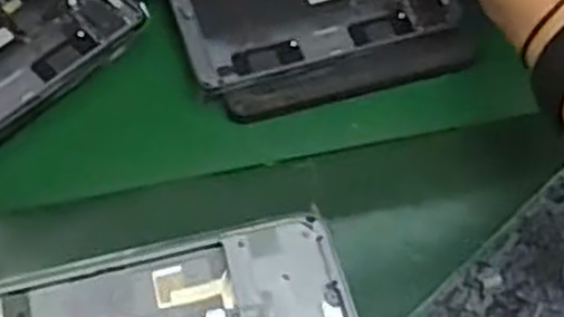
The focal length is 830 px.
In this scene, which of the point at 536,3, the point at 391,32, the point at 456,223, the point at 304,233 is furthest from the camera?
the point at 391,32

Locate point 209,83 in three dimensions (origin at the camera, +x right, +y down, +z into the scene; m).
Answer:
(-0.041, -0.042, 0.461)

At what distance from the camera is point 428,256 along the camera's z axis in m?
0.430

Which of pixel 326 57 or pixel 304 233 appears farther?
pixel 326 57

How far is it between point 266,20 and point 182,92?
70mm

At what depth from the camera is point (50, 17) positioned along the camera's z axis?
1.533ft

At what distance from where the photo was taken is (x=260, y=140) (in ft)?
1.496

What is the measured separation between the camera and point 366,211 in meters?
0.441

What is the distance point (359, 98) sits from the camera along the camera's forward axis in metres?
0.477

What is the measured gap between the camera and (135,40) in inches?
18.44

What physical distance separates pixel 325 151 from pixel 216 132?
0.199 ft

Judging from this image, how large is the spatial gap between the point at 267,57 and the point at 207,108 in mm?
48

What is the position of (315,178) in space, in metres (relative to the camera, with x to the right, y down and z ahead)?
(0.017, 0.010, 0.447)

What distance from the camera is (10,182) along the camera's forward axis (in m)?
0.429

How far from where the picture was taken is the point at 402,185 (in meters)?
0.452

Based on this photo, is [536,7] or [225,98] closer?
[536,7]

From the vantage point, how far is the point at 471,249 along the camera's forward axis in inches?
17.04

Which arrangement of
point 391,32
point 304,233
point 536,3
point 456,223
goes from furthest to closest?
1. point 391,32
2. point 456,223
3. point 536,3
4. point 304,233

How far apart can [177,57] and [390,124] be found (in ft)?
0.415

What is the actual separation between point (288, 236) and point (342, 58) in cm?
21.3

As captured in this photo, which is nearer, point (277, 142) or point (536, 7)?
point (536, 7)

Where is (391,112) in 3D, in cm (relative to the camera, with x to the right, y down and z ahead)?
(6.2, -2.7, 47.5)

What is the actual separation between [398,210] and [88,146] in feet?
0.552
